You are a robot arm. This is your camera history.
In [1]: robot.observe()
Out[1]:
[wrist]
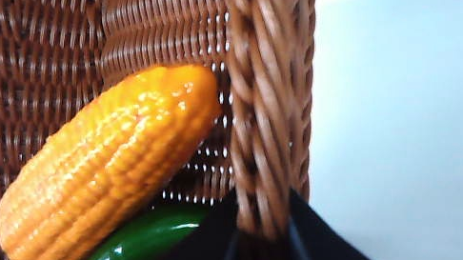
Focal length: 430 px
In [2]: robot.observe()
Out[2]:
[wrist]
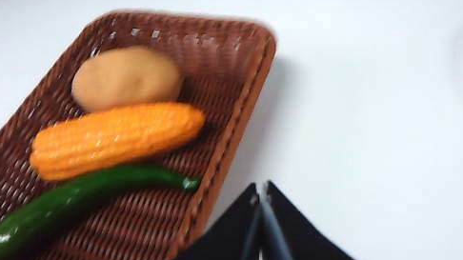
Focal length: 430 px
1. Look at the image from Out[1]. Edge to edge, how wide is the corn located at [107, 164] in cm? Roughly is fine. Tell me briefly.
4 cm, roughly.
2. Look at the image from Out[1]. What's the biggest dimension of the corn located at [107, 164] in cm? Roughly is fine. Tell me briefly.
Around 11 cm long.
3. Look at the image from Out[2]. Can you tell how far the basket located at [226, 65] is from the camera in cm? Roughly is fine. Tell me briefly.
Looks like 42 cm.
